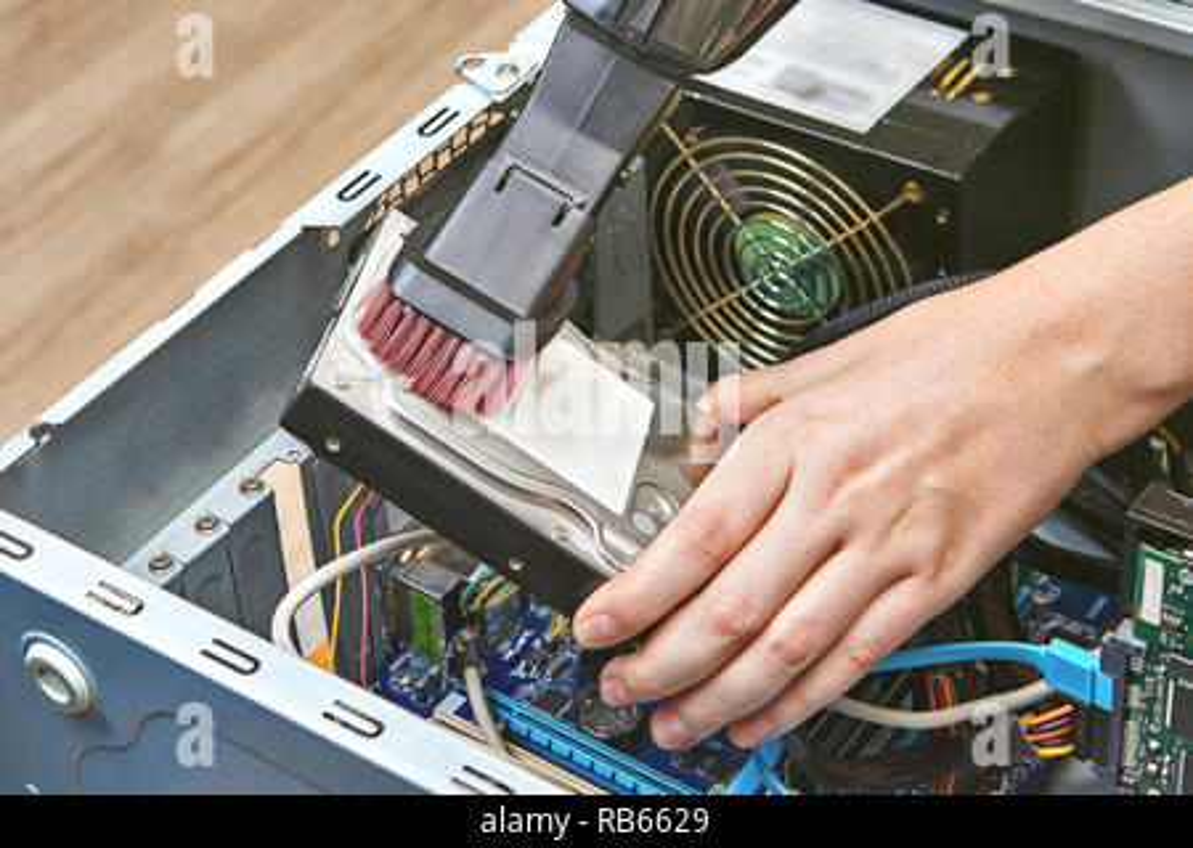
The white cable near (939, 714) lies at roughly 0.96 m from the camera.
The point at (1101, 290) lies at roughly 0.94 m from the camera.
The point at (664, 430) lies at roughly 0.97 m from the camera.
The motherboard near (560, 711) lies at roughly 1.01 m from the camera.
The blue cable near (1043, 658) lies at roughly 0.95 m from the camera.
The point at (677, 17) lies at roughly 0.90 m from the camera.
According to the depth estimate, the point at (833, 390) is 0.95 m from the camera.
